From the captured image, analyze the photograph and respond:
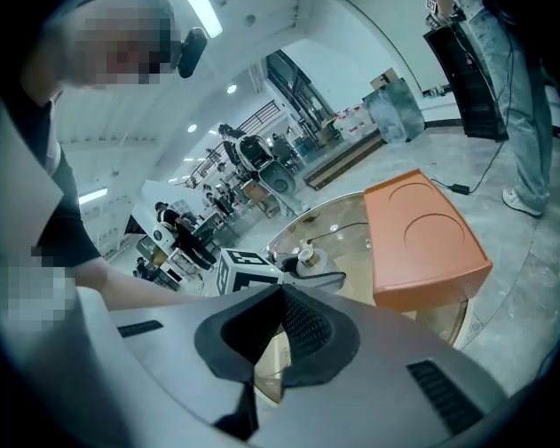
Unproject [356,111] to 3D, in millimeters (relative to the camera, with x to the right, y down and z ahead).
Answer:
(1449, -2129, 1863)

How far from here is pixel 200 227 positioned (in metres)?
2.545

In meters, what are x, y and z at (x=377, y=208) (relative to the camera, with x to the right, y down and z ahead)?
(0.189, -0.028, 0.225)

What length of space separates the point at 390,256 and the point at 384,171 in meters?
1.570

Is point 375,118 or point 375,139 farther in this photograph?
point 375,139

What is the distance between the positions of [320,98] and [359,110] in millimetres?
2587

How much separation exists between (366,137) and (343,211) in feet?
8.208

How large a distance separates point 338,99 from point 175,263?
581.8 centimetres

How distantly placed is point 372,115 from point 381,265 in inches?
98.92

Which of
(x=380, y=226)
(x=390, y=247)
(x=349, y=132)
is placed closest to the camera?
(x=390, y=247)

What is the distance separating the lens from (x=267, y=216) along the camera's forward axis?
2.642 m

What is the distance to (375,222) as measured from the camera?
0.209 metres

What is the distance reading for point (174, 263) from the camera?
9.185ft

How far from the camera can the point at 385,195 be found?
0.230m

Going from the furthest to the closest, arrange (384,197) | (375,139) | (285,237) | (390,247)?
1. (375,139)
2. (285,237)
3. (384,197)
4. (390,247)

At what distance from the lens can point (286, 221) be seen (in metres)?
1.976

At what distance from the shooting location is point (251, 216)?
2.954 meters

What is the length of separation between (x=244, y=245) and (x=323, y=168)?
1.972 metres

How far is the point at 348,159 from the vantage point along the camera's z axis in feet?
6.413

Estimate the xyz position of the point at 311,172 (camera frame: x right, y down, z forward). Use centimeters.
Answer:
(59.7, -96.1, 237.1)

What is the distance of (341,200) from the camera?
48.7cm

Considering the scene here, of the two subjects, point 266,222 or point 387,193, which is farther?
point 266,222

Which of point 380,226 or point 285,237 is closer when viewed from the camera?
point 380,226
